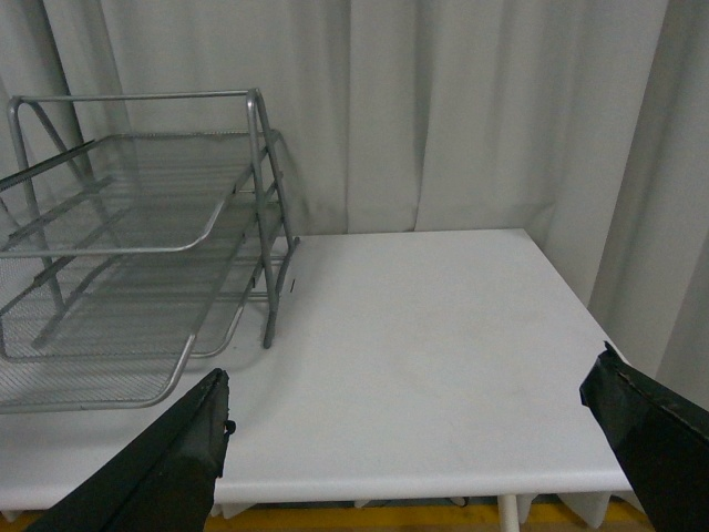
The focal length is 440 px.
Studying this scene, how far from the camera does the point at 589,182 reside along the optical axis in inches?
26.23

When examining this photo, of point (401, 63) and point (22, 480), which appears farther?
point (401, 63)

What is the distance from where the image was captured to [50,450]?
15.86 inches

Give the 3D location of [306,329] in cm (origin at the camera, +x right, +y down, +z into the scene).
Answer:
(-6.0, 7.1, 54.2)

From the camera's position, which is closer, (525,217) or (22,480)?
(22,480)

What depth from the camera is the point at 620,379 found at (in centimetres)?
8.9

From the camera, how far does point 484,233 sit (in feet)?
2.432

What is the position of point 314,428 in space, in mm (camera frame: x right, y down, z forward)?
(-38, 148, 414)

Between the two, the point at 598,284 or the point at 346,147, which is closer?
the point at 346,147

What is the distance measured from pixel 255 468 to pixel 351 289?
11.26 inches

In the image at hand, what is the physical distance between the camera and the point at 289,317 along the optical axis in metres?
0.562

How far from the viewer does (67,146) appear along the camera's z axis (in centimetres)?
66.5

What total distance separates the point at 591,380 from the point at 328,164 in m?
0.626

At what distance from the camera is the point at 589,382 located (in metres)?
0.102

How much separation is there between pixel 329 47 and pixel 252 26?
0.105 meters

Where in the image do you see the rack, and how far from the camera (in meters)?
(122,221), 0.509 meters

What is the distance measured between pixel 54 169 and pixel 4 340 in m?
0.281

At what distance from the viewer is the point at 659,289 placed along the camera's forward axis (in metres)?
0.710
